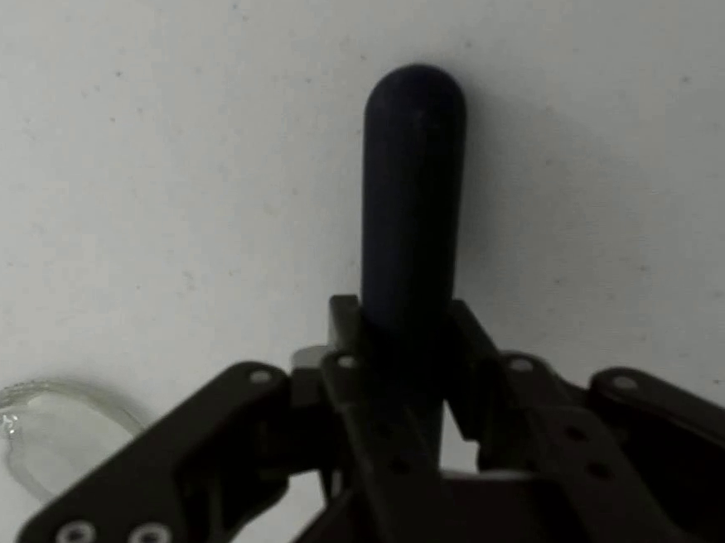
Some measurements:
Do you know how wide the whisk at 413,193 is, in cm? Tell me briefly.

The whisk at 413,193 has a width of 2.3cm.

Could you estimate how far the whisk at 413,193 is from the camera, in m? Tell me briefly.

The depth of the whisk at 413,193 is 0.139m.

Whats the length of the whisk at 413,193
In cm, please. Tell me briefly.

In real life, the whisk at 413,193 is about 6.7cm long.

